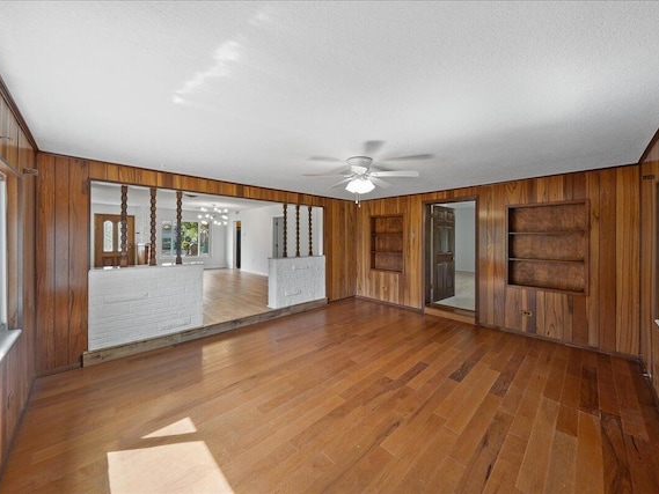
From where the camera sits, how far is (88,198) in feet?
10.7

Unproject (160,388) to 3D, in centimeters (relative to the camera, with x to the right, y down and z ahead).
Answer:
(-155, 131, 267)

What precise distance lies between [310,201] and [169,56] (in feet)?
13.6

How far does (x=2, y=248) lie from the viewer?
2.01 metres

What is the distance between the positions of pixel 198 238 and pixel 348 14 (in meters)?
11.1

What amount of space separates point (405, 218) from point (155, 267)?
4219 mm

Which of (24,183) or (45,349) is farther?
(45,349)

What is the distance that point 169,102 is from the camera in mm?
1890

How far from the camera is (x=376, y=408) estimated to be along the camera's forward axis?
225cm

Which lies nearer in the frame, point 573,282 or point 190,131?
point 190,131

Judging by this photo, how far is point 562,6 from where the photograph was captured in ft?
3.40

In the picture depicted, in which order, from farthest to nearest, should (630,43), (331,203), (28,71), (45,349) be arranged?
(331,203) > (45,349) > (28,71) > (630,43)

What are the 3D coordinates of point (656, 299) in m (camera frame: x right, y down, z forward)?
(2.89, 0.46, 2.32)

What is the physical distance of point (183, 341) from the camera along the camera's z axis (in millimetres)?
3864

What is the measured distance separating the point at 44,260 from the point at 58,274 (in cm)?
18

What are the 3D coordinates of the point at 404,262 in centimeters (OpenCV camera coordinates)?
(152, 30, 550)

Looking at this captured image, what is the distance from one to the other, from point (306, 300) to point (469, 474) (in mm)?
4143

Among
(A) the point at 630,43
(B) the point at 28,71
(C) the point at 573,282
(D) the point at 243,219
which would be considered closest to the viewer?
(A) the point at 630,43

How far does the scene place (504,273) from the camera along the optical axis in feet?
13.4

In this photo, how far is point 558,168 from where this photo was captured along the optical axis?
3.28m

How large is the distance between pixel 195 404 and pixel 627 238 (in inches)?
191

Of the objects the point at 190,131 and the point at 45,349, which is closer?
the point at 190,131

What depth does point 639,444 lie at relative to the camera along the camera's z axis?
5.78 ft
